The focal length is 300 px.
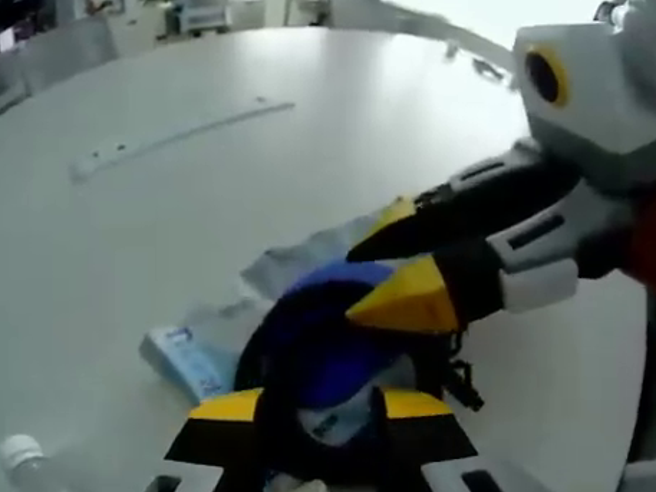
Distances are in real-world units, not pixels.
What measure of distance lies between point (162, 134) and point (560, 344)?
0.463m

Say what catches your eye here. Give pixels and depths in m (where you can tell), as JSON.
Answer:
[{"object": "long white power strip", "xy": [183, 138], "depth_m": 0.299}, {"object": "clear capped bottle", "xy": [39, 485]}, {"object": "white table", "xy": [82, 267], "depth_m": 0.176}, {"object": "thick black band", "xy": [319, 339]}]

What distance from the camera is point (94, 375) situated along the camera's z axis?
131 mm

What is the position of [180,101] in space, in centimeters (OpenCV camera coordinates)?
(-20.9, -21.3, 36.6)

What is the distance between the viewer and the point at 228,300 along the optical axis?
167 mm

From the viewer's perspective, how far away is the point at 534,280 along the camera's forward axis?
0.090 m

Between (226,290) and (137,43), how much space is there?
9.641ft

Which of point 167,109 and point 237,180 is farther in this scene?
point 167,109

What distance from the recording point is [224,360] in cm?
14.4

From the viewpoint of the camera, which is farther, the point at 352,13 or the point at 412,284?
the point at 352,13

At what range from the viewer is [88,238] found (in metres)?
0.193

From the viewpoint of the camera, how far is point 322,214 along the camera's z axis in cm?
24.9

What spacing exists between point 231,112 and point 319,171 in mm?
164

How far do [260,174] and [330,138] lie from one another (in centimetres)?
10.7

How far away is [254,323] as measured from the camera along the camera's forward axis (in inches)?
6.53

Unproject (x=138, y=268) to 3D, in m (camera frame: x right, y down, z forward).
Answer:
(-0.134, 0.015, 0.186)

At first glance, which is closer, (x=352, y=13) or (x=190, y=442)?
(x=190, y=442)

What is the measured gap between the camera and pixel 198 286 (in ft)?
0.613
